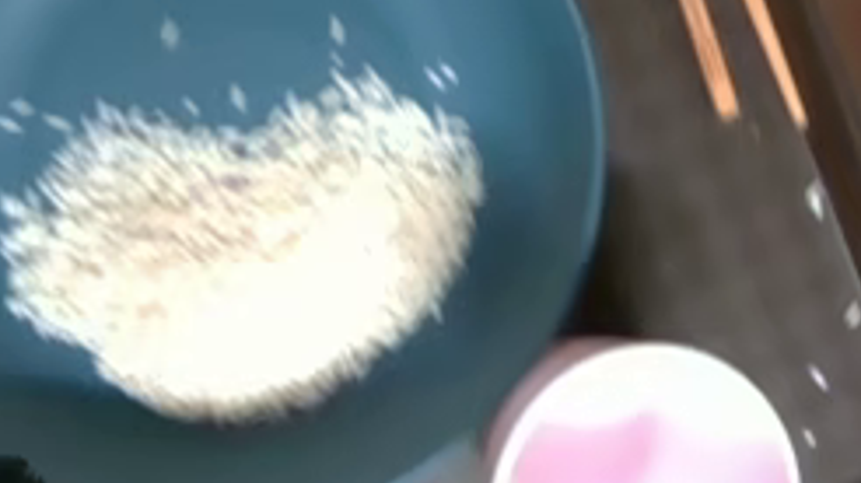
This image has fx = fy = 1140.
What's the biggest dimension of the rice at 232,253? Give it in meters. I'd say 0.13 meters.
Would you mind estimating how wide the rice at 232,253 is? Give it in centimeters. My estimate is 8 centimeters.
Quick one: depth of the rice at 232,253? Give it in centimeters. The camera is 33 centimeters from the rice at 232,253.
